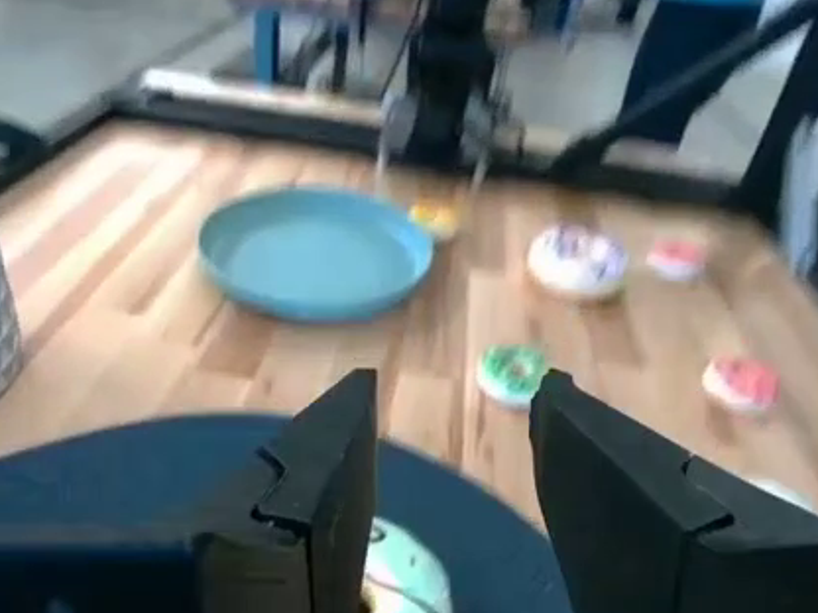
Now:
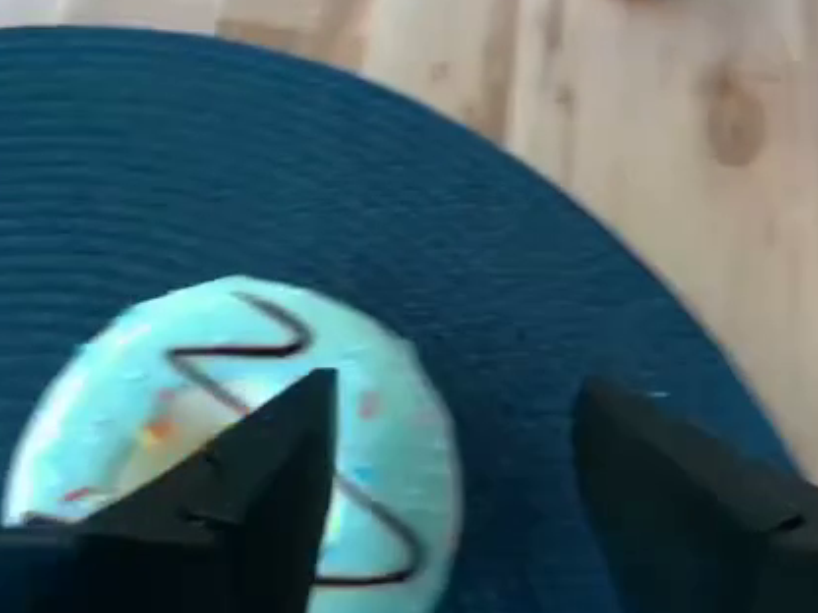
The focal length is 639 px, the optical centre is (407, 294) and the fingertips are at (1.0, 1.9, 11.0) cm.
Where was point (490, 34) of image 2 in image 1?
[450, 421]
